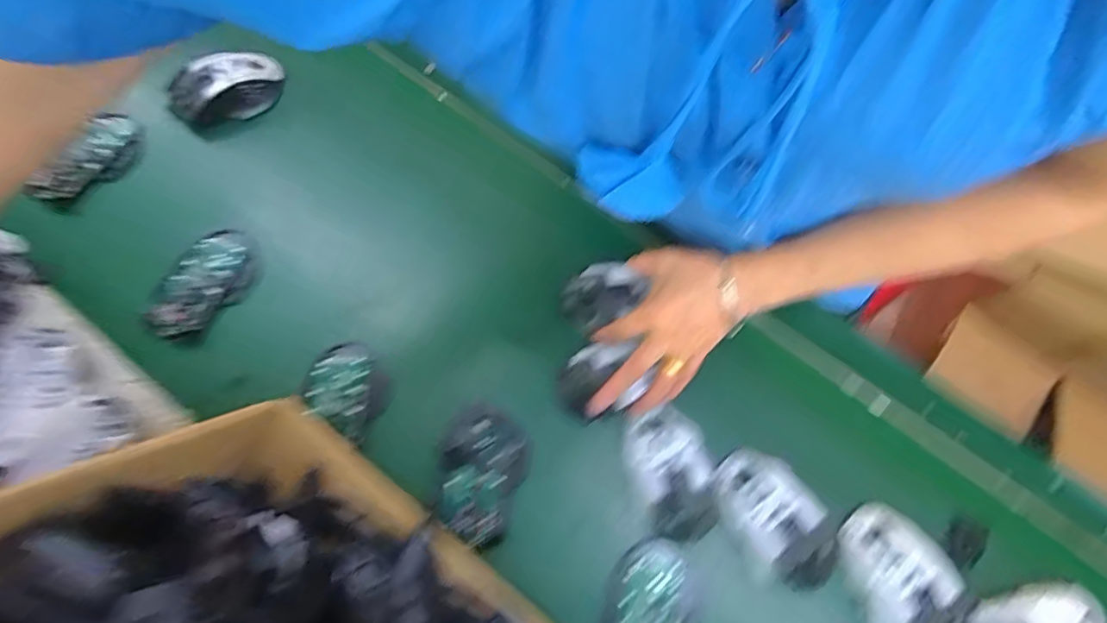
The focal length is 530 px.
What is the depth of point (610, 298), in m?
0.49
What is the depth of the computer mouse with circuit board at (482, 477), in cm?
47.1
